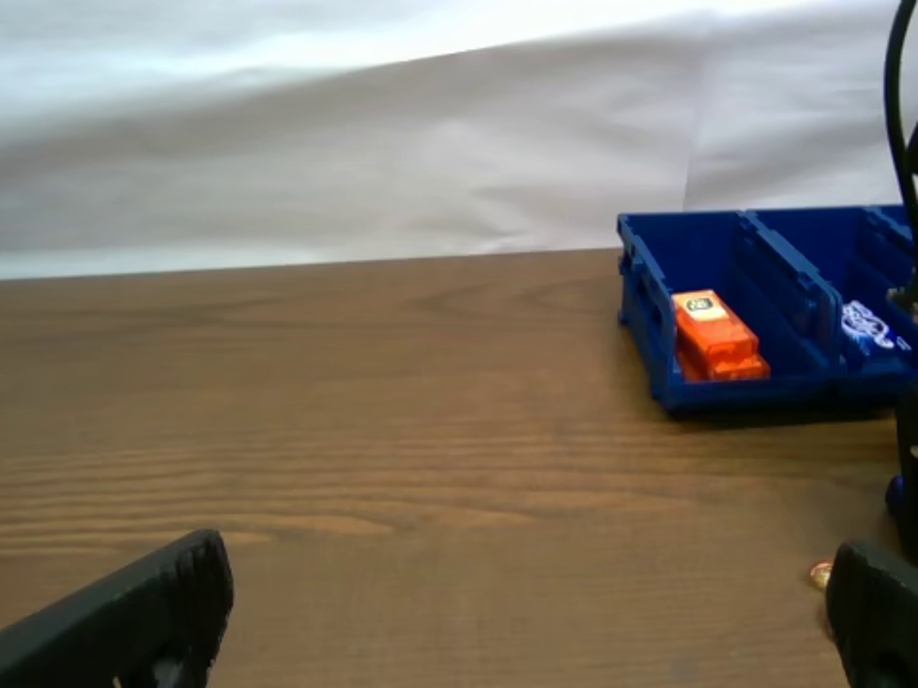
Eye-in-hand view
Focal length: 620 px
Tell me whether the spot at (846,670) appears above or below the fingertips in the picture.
below
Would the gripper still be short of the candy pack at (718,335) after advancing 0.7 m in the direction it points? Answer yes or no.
no
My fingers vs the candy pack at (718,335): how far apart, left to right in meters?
right 0.110 m
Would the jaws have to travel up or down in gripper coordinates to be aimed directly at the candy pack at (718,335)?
down
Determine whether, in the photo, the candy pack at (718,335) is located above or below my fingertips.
above
